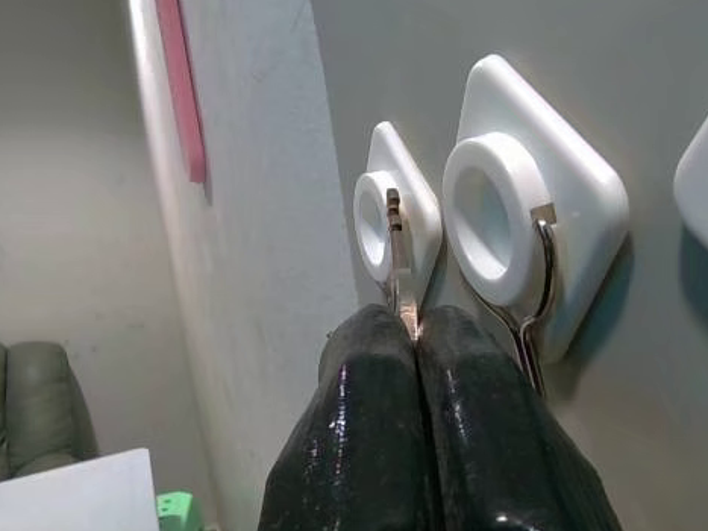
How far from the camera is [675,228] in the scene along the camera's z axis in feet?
0.258

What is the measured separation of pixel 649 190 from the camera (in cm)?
8.2

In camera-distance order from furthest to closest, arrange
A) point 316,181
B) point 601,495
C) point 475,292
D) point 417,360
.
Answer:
point 316,181 → point 475,292 → point 417,360 → point 601,495

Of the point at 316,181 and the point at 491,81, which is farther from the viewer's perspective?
the point at 316,181

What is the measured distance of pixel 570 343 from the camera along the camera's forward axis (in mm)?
104

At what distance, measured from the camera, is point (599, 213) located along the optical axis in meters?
0.087

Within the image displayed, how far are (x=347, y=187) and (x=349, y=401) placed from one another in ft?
0.468

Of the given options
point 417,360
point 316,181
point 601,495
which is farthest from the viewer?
point 316,181

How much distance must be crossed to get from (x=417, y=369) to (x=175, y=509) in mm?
969

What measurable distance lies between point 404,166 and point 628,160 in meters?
0.068

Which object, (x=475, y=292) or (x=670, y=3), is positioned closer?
(x=670, y=3)

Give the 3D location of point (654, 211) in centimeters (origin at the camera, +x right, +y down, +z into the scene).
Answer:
(4.0, -0.7, 8.2)

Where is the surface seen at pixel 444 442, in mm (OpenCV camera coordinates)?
(10, 19, 65)

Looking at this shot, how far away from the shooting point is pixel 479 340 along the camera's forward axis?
0.288 ft

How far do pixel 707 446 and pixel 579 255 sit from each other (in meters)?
0.031

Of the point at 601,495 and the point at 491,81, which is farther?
the point at 491,81

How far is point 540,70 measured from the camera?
0.327ft

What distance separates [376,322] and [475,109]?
0.046 metres

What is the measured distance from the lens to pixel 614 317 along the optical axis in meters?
0.093

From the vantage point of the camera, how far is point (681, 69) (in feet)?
0.244

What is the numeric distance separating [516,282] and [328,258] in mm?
142

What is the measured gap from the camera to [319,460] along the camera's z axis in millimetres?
61

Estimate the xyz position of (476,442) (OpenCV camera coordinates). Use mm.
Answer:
(13, 18, 63)
